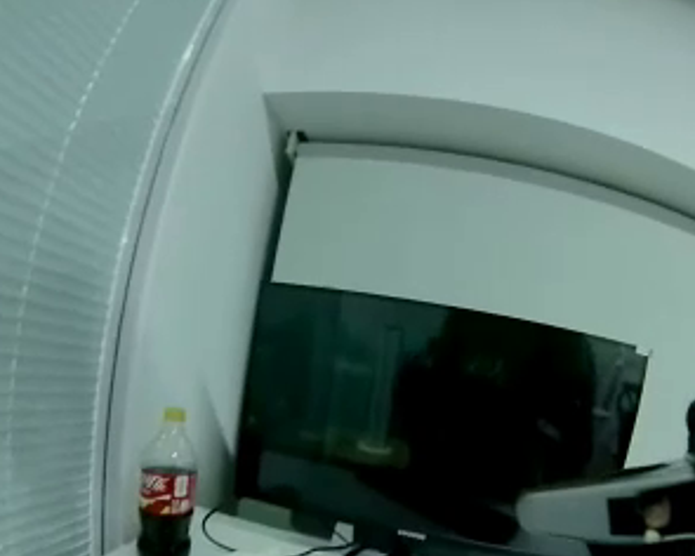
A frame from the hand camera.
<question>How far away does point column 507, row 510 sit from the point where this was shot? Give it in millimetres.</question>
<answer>426 millimetres</answer>
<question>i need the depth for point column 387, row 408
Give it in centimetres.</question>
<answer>49.3 centimetres</answer>
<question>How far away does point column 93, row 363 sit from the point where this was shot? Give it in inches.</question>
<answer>18.3 inches</answer>
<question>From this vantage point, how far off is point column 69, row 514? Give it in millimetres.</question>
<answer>370 millimetres</answer>
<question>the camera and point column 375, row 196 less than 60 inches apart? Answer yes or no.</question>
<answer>Yes</answer>
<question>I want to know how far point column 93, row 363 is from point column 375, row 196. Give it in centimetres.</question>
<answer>74.6 centimetres</answer>
